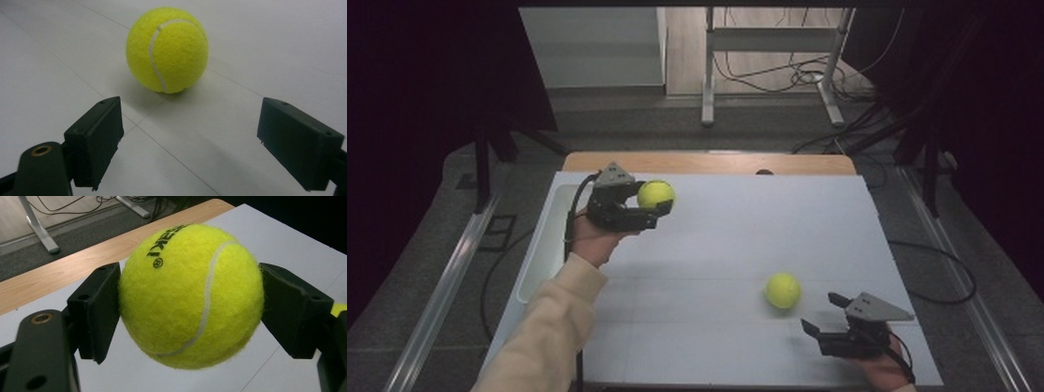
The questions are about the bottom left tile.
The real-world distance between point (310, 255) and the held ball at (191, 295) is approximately 48 centimeters.
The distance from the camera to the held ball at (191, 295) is 8 centimeters.
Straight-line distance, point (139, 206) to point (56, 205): 75 centimeters.
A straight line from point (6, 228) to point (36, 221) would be 26 centimeters long.
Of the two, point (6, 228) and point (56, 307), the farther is point (6, 228).
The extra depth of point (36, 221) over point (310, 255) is 106 centimeters.
